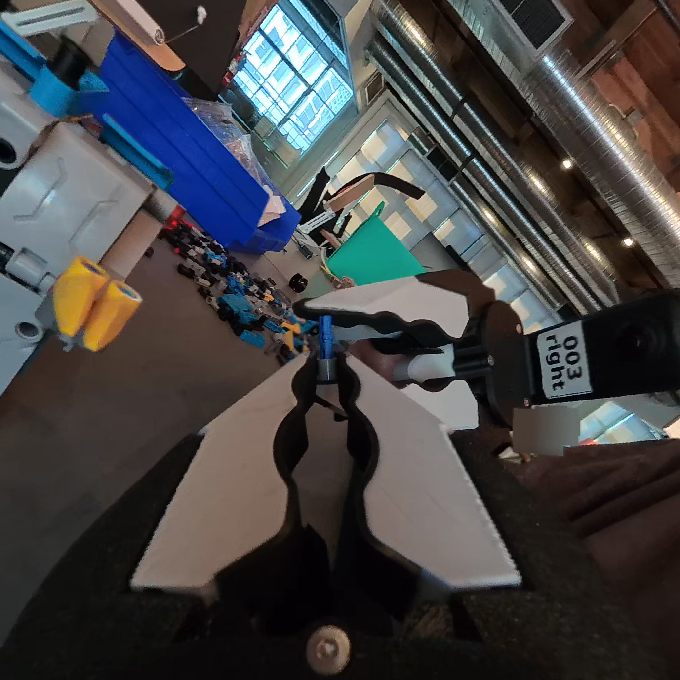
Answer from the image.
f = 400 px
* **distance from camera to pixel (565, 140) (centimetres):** 361
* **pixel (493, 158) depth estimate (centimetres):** 521
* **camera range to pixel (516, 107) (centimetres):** 475
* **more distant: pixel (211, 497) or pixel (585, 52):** pixel (585, 52)
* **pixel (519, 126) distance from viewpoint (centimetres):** 491
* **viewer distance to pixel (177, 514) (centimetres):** 7
